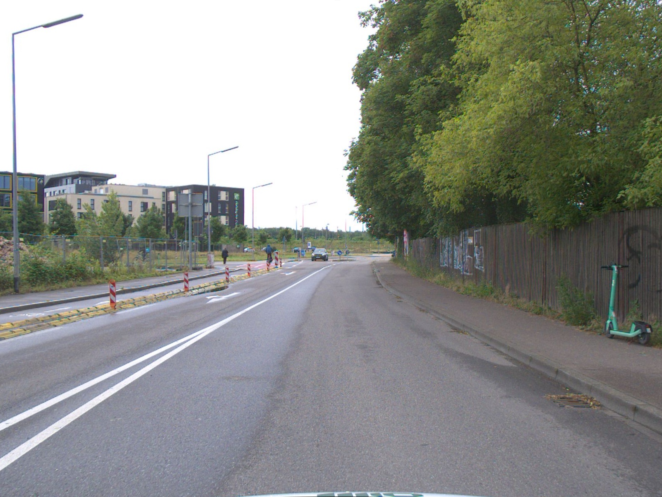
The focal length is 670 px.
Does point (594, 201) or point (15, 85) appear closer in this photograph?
point (594, 201)

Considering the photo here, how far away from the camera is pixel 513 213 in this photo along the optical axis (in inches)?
864

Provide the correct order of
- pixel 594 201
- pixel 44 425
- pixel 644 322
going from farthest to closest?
pixel 594 201
pixel 644 322
pixel 44 425

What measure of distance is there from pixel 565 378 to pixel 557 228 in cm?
725

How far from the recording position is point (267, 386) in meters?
7.68

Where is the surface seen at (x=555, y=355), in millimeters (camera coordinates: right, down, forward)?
(3185, 1450, 9465)

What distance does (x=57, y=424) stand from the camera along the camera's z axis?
5945 millimetres

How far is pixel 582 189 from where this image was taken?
43.9 ft

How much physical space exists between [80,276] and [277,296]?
1028 centimetres

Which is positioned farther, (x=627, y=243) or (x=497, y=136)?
(x=627, y=243)

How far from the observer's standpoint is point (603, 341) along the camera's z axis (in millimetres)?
10599

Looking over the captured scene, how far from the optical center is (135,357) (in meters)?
9.51

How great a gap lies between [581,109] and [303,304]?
970 cm

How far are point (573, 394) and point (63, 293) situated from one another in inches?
848

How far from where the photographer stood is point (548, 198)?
46.9 ft

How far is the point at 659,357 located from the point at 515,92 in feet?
13.6

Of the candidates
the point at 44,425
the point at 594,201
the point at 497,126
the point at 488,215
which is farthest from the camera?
the point at 488,215

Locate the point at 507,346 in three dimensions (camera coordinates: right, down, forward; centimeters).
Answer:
(282, 150, 1069)

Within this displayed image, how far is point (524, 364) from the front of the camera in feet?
31.6

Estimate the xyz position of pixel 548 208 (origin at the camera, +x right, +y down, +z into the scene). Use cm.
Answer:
(458, -81, 1403)

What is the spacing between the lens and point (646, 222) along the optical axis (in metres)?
11.2

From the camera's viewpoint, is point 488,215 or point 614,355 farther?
point 488,215

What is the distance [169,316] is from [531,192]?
29.0 ft
